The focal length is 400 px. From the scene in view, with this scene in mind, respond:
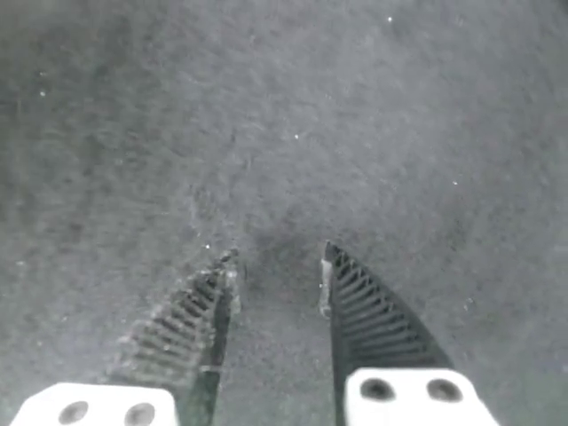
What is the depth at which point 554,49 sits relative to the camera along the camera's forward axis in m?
0.126

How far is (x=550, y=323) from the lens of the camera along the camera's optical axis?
15.1 cm

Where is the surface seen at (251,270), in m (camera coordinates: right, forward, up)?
(-0.009, 0.134, -0.021)

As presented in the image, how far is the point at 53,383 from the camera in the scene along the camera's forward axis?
135 mm

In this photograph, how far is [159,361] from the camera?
0.278ft

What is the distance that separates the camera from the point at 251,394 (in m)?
0.145

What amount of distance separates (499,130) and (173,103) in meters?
0.103

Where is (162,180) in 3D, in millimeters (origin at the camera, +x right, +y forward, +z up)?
(-36, 123, 8)

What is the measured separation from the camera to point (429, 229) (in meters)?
0.137

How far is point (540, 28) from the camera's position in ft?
0.407

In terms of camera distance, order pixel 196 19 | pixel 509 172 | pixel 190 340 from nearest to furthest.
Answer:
1. pixel 190 340
2. pixel 196 19
3. pixel 509 172

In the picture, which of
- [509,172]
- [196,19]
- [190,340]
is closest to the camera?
[190,340]

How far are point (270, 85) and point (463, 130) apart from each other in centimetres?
6.4

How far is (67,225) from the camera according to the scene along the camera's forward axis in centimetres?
12.4

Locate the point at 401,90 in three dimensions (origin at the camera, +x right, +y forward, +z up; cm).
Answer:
(3.8, 12.5, 3.6)

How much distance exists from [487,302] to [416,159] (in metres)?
0.061

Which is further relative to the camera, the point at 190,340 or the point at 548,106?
the point at 548,106

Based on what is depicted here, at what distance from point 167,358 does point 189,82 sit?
7.5 centimetres

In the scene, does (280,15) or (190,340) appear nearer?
(190,340)

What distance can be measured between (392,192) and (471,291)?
4.9 centimetres

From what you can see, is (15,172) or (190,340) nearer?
(190,340)

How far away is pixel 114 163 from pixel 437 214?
4.13 inches

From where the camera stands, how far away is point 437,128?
12.9 cm
